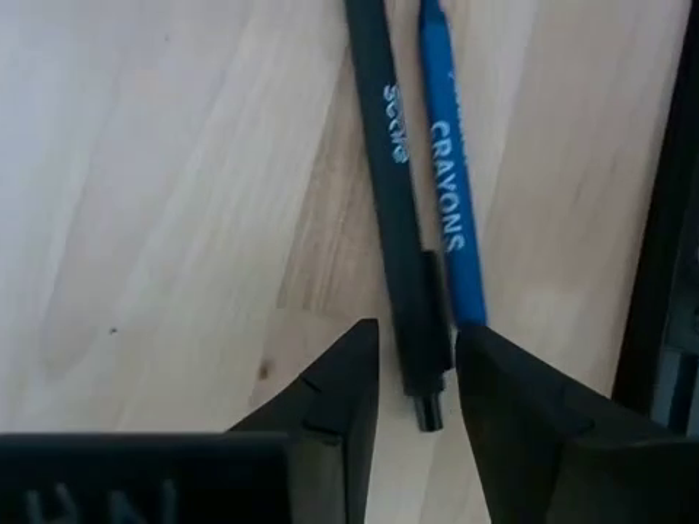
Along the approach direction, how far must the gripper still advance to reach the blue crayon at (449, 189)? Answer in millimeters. 16mm
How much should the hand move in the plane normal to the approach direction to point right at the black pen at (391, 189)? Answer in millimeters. 6mm left, 35mm up
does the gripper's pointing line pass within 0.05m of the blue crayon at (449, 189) yes
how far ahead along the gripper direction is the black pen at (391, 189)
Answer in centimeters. 1.3cm
